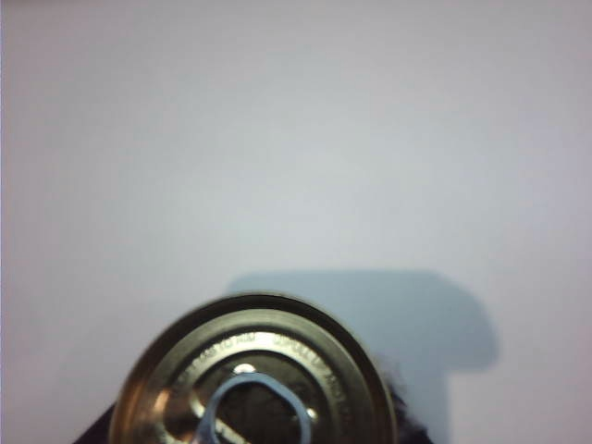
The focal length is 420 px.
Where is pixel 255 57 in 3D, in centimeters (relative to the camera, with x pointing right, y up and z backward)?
(-1.9, 6.7, -17.4)

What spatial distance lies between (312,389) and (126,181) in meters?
0.11

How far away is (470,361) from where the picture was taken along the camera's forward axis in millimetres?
118

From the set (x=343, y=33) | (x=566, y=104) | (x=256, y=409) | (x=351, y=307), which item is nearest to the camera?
(x=256, y=409)

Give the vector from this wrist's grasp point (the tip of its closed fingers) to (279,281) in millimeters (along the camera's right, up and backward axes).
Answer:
(2, 18, -38)

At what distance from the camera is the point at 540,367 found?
11.6 cm

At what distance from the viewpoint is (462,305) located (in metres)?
0.12

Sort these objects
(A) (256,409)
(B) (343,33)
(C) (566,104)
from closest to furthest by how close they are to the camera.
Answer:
1. (A) (256,409)
2. (C) (566,104)
3. (B) (343,33)

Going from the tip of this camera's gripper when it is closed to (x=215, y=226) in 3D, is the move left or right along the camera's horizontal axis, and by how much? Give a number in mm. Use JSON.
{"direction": "left", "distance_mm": 21}

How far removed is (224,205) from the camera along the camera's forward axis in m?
0.15

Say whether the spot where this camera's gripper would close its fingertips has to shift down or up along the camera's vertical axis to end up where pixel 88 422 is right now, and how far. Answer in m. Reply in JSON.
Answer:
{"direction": "down", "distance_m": 0.021}

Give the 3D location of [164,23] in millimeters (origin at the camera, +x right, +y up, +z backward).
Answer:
(-61, 88, -189)

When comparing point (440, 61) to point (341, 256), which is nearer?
point (341, 256)

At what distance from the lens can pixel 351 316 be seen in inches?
5.00

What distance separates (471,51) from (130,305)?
155mm

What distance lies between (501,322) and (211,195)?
0.10 meters

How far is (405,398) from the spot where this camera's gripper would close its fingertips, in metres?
0.04

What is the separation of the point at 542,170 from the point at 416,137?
0.04m

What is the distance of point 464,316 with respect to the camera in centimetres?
12.3

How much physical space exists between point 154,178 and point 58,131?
1.97 inches

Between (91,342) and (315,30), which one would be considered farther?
(315,30)

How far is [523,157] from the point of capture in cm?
14.2

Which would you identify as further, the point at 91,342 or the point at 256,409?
the point at 91,342

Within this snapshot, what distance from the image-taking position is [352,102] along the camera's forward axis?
0.524ft

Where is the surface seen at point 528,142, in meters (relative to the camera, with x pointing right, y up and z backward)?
(0.078, 0.027, -0.145)

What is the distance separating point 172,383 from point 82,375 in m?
0.06

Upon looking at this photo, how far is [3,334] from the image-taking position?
137 mm
